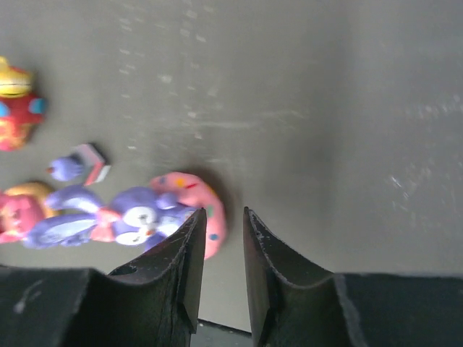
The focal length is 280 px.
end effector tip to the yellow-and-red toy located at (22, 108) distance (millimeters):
180
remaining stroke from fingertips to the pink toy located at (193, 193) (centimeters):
1.9
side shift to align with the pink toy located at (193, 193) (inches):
left 0.7
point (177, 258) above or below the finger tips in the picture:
below
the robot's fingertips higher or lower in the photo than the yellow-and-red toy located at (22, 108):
lower
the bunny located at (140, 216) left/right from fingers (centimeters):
left 4.6
